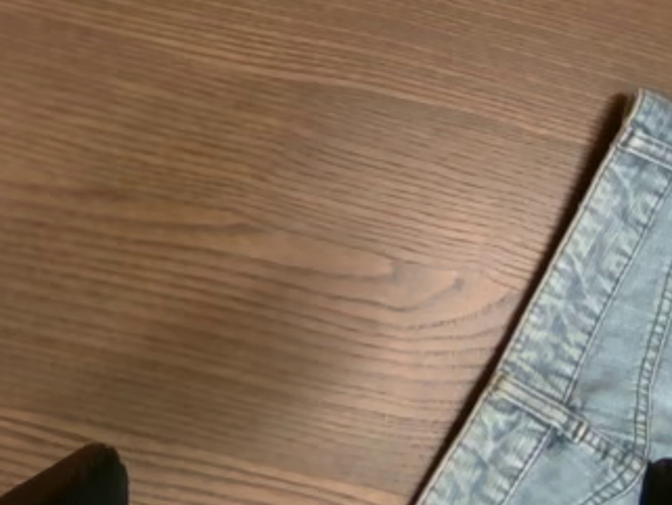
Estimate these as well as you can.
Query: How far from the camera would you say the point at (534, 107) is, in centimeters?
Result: Depth: 37.5 cm.
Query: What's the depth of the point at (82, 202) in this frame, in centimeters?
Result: I'd estimate 36.9 cm.
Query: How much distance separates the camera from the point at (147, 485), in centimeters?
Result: About 36.4 cm from the camera.
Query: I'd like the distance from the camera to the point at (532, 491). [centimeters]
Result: Depth: 36.7 cm.
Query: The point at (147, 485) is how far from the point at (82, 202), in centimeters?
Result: Estimated: 15.2 cm.
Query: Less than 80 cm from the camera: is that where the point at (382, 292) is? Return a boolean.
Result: True
